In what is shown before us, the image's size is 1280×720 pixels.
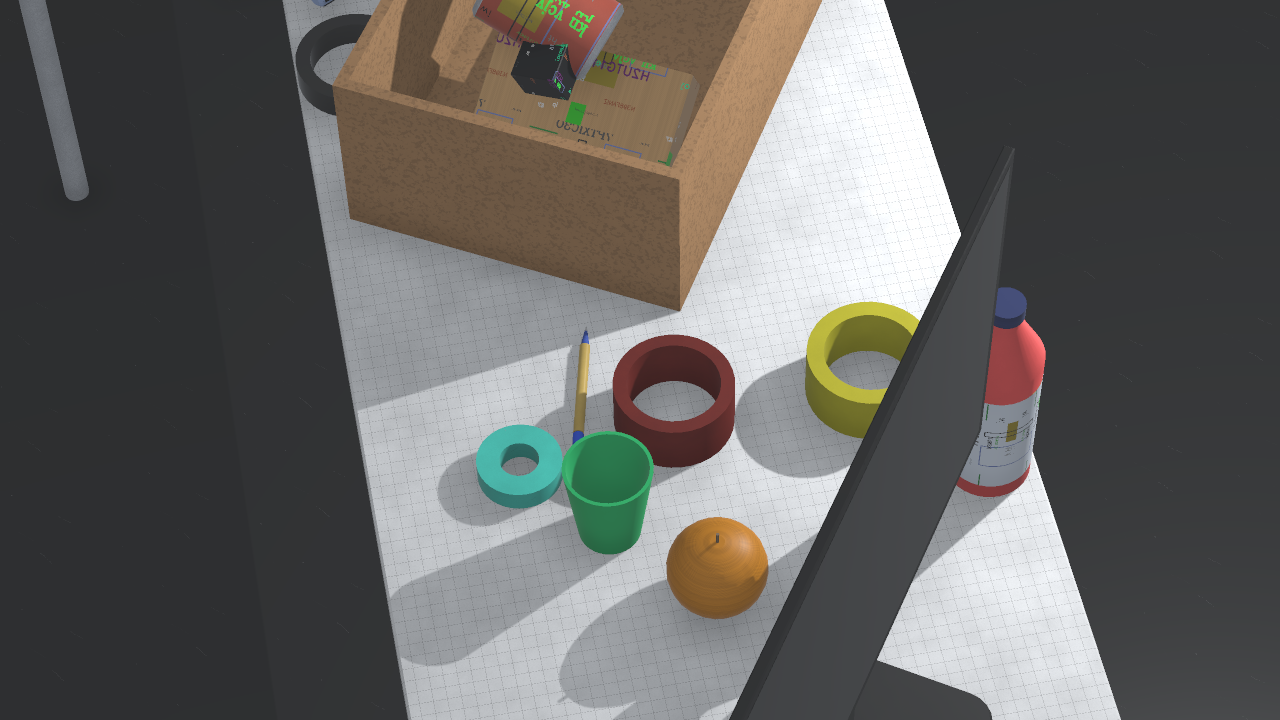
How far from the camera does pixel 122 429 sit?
11.757 feet

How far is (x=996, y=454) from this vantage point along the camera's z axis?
99.62 inches

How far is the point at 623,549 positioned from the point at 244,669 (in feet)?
3.127

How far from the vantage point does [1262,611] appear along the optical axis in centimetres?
341.9

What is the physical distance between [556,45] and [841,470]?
0.433 metres

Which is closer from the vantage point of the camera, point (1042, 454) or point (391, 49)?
point (391, 49)

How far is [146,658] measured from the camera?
340.3 centimetres

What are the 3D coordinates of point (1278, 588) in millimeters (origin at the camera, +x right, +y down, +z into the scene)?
(679, 243, 3436)

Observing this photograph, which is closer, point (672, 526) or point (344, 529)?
point (672, 526)

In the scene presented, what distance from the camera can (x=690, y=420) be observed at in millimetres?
2568

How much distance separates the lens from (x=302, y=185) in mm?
3795

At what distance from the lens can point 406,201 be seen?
2.712 metres

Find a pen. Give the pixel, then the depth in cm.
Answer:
(581, 388), 263.7 cm

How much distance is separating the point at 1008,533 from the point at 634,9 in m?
0.641

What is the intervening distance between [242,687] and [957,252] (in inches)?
56.73

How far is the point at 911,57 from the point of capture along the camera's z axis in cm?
390.4

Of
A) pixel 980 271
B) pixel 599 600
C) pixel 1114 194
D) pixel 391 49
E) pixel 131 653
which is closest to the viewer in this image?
pixel 980 271

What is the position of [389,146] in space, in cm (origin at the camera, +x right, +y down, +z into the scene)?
(-20.6, -17.6, 266.2)
